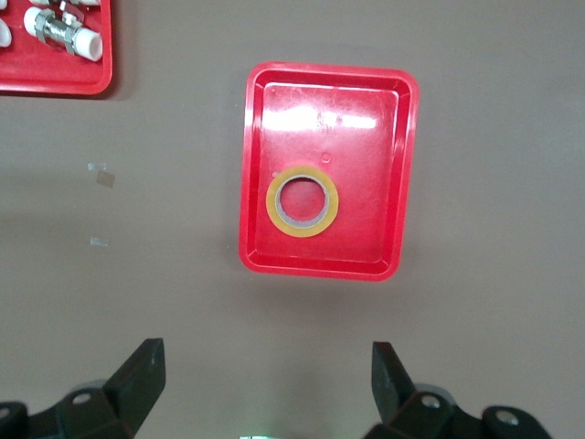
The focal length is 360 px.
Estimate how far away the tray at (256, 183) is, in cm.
56.1
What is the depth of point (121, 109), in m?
0.58
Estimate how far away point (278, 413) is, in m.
0.66
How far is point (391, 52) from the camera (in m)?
0.55
